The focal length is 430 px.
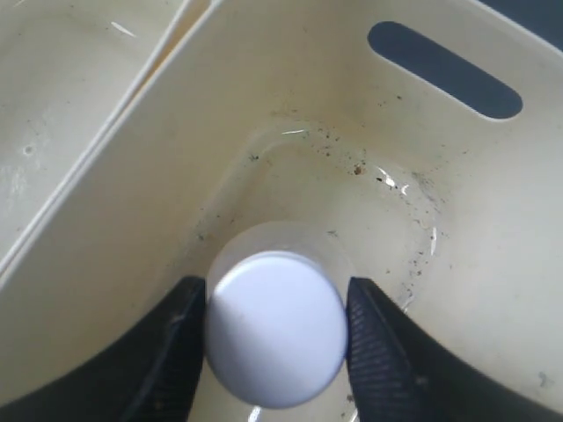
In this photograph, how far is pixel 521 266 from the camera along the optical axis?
0.639ft

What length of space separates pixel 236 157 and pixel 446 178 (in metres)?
0.130

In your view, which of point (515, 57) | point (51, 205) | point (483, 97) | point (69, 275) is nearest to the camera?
point (51, 205)

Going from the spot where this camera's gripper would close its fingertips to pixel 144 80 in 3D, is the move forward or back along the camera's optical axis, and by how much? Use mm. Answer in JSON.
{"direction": "forward", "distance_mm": 21}

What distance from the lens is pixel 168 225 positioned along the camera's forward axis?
0.745 ft

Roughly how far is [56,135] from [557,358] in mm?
282

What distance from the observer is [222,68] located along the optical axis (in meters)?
0.177

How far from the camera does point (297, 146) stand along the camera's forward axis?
288mm

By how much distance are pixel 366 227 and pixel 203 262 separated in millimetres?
105

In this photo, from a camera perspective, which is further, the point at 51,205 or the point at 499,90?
the point at 499,90

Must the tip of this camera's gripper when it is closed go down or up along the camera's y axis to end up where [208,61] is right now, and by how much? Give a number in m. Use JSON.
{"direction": "up", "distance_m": 0.081}

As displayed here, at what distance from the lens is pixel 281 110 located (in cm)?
27.2

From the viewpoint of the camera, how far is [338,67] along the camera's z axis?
0.730 ft

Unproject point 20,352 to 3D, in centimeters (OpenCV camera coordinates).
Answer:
(-8.2, 5.1, 13.9)

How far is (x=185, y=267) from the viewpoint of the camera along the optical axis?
0.264 m

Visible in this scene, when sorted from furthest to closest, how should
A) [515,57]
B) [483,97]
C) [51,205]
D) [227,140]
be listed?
[227,140], [483,97], [515,57], [51,205]

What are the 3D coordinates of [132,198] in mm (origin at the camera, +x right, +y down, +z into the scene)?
(-57, 2, 167)

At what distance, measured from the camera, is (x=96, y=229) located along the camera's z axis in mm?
153

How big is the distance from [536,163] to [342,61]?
0.330 ft

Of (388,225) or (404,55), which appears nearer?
(404,55)

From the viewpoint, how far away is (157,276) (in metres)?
0.253

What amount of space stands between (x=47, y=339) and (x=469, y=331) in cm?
18.0

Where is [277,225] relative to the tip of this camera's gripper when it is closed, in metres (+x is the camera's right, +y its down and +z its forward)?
(-0.001, -0.011, 0.154)

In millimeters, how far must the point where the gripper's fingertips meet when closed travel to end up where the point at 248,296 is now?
21

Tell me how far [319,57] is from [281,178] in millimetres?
90

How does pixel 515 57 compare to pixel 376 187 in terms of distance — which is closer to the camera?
pixel 515 57

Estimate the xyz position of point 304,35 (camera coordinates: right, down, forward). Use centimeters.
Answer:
(1.1, -7.1, 19.7)
